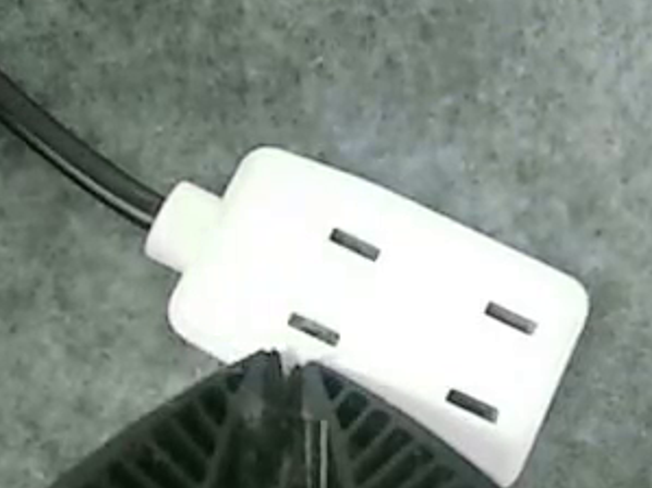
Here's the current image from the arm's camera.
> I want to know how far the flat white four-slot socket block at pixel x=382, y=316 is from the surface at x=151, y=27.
About 56 mm
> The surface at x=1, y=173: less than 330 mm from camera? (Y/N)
Y
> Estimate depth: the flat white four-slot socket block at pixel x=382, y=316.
About 132 mm
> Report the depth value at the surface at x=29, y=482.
About 139 mm
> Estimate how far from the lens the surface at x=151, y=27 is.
About 146 mm
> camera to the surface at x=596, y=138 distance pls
About 156 mm
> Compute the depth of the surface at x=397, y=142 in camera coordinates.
About 151 mm
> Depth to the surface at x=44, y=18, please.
About 144 mm
